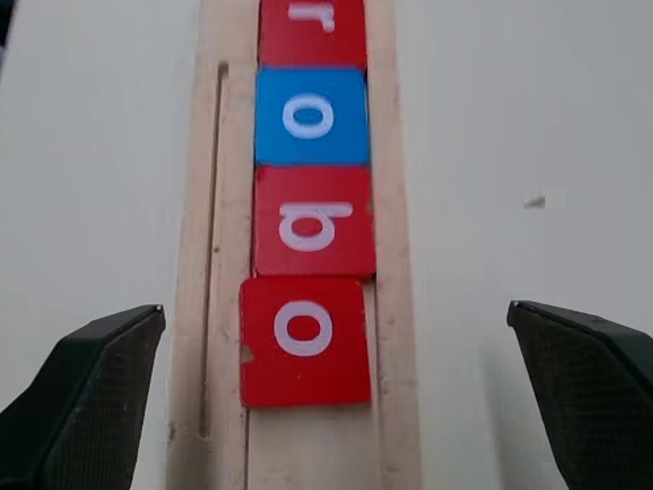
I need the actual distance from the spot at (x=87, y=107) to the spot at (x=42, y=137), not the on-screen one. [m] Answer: It's about 0.016 meters.
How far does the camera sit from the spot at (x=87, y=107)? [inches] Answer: 6.0 inches.
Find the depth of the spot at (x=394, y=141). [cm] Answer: Depth: 15.3 centimeters.
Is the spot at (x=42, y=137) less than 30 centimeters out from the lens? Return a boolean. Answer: True
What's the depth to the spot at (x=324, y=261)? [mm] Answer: Its depth is about 126 millimeters.
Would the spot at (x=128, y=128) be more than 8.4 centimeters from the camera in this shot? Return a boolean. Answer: True
